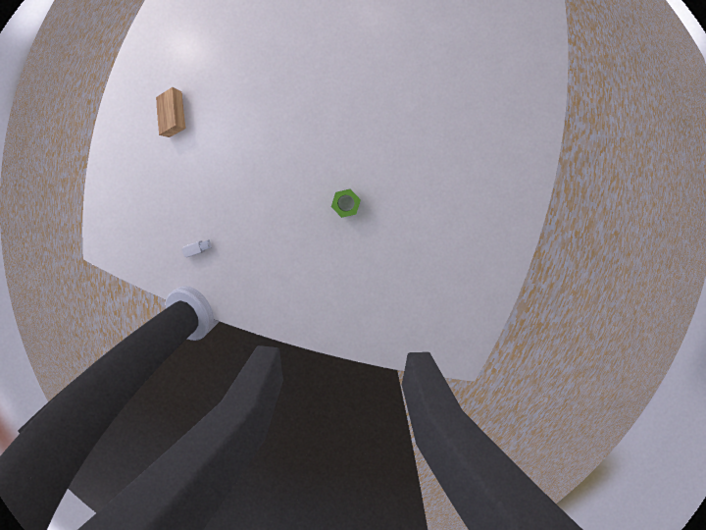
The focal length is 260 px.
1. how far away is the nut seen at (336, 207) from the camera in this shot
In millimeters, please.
312 mm.
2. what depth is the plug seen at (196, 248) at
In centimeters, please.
The plug seen at (196, 248) sits about 33.2 cm away.
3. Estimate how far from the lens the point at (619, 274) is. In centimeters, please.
I'd estimate 108.0 cm.
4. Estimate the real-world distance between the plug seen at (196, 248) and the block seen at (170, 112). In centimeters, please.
Straight line: 20.9 cm.
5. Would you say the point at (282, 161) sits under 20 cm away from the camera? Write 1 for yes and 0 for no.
0
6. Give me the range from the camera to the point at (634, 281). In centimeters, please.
Roughly 109.0 cm from the viewpoint.
